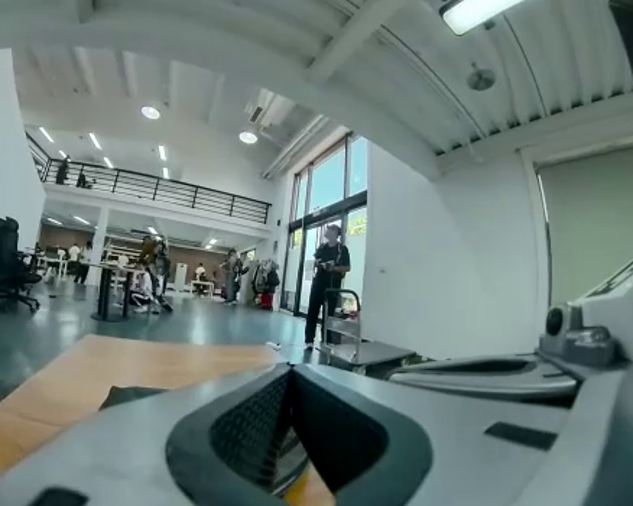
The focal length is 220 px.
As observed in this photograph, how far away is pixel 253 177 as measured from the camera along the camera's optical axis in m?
6.69

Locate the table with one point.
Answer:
(45, 389)

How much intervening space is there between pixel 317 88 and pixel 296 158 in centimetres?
466.8

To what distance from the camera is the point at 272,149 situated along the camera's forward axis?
6.79m

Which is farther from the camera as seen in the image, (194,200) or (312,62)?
(194,200)

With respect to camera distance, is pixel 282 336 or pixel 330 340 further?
pixel 282 336

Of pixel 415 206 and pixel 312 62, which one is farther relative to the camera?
pixel 415 206

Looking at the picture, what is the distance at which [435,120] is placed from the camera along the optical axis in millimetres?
2012

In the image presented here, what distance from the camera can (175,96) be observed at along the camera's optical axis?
14.632 feet

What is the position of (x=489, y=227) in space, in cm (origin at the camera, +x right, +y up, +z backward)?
(189.4, 27.3, -210.5)

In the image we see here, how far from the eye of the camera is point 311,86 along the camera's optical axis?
5.184ft

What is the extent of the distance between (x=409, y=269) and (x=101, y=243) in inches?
294.44

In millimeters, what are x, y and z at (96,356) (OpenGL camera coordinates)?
(-879, -430, -570)

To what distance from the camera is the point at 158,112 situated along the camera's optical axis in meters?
4.39

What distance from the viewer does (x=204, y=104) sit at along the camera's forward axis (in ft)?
16.26

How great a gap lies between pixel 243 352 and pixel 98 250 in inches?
259.88

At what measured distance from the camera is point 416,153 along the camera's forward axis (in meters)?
2.40

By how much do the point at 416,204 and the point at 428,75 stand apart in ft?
5.68
